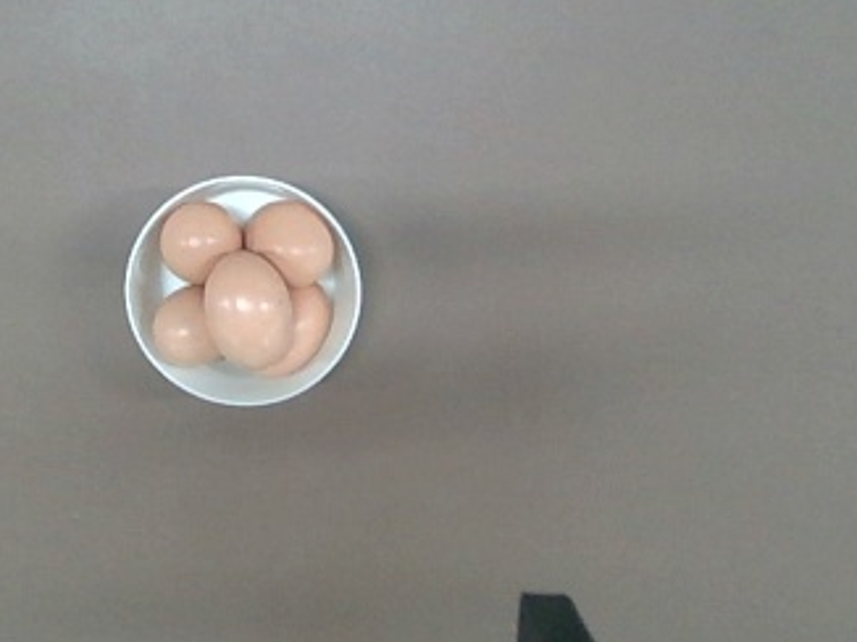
(1) If someone wrote a minus sign in front of their answer for the length of the bowl at pixel (222, 382) minus the length of the orange-brown egg at pixel (198, 232), did they err?
1. yes 2. no
Solution: 1
(2) In a 1x2 grid whose cells are indexed by decreasing x, which cell contains the orange-brown egg at pixel (198, 232), column 1 or column 0?
1. column 0 2. column 1
Solution: 2
(3) If you cut the picture in two and binned the half without the orange-brown egg at pixel (198, 232), which half, left or right, did you bin?
1. left 2. right
Solution: 2
(4) Would the claim that the orange-brown egg at pixel (198, 232) is larger than the bowl at pixel (222, 382) be incorrect for the real objects?
1. no 2. yes
Solution: 2
